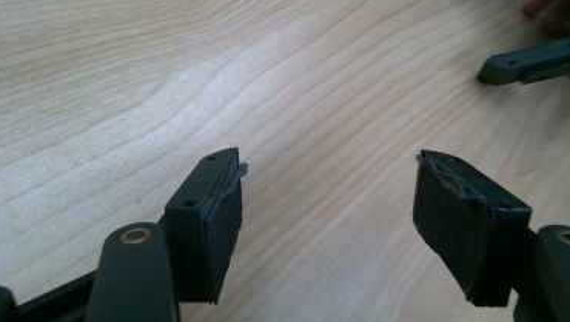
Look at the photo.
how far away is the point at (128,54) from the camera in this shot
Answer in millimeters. 116 mm
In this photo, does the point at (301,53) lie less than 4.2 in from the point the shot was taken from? Nope
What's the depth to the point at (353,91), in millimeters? 153 mm
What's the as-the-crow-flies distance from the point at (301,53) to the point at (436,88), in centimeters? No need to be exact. 8 cm
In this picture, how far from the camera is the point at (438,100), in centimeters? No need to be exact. 18 cm
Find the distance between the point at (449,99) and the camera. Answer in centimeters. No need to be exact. 18 cm
